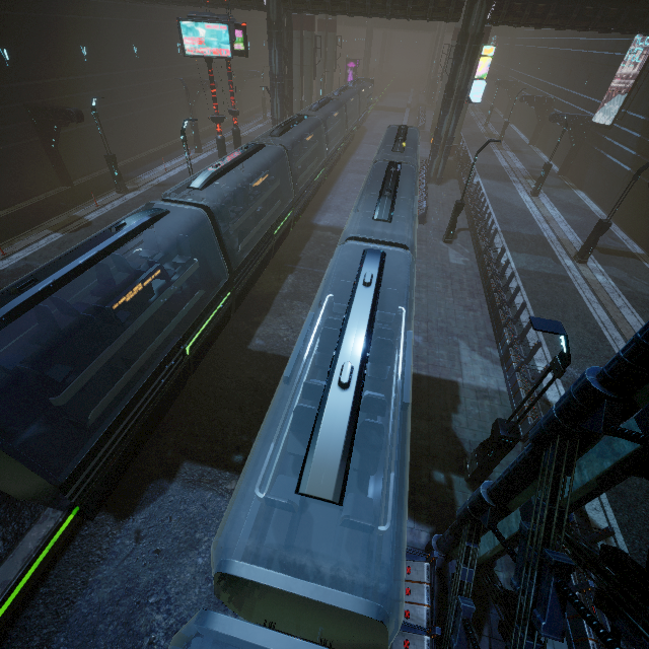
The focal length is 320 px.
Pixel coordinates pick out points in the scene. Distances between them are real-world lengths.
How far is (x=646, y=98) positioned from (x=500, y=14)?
41.0 ft

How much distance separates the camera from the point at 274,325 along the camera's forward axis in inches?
600

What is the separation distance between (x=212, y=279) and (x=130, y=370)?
511 centimetres

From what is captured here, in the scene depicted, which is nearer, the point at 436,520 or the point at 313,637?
the point at 313,637

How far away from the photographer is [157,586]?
8.01m

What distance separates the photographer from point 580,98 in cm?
3148

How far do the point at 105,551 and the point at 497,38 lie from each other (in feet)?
332

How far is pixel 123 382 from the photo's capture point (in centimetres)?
820

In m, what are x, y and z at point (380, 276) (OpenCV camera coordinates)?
(1.29, -1.11, 7.45)

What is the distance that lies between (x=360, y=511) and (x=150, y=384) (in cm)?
676

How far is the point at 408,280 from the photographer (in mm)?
9648

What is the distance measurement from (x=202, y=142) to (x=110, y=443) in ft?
113

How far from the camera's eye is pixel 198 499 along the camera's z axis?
9.52m

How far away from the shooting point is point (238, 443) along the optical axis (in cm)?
1084

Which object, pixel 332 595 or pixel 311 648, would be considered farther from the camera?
pixel 332 595

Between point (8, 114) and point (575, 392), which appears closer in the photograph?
point (575, 392)

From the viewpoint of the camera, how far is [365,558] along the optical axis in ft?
21.4

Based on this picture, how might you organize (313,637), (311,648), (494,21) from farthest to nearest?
(494,21)
(313,637)
(311,648)

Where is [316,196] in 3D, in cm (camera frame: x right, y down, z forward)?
(-64, -1078, 2728)

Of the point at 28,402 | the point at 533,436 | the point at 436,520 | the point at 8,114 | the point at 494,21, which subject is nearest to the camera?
the point at 533,436

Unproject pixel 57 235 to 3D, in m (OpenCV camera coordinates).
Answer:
(-14.94, -4.96, 18.14)

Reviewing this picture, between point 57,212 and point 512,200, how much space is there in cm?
3232

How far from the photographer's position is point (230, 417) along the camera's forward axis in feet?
37.9
